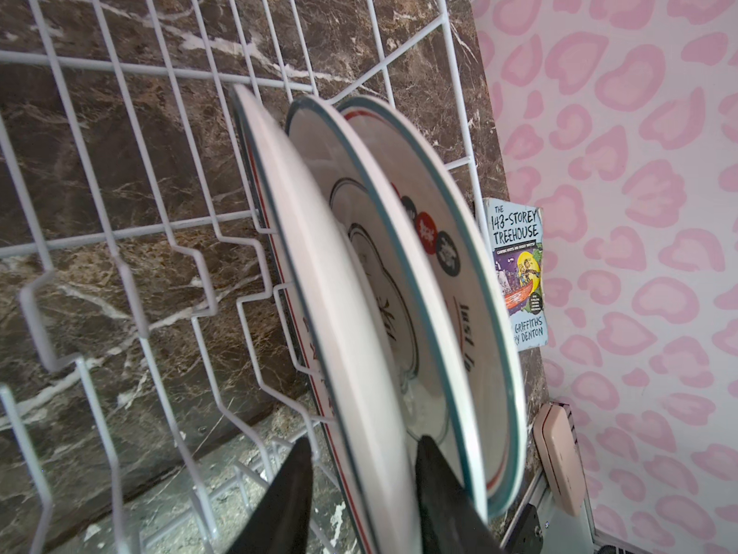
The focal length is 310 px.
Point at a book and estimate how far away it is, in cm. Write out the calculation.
Location: (513, 220)
Opposite edges: (511, 202), (535, 346)
Apparent size = √((535 − 511)² + (346 − 202)²) = 146 px
True size ≈ 20.0 cm
Distance = focal length × true size ÷ apparent size = 310 × 20.0 ÷ 146 = 42.5 cm
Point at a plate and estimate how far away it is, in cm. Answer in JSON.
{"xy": [479, 298], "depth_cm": 9.4}
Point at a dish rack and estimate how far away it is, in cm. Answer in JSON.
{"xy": [55, 358], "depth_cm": 15.8}
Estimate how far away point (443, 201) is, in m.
0.10
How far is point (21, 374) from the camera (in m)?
0.15
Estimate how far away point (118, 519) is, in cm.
17.0
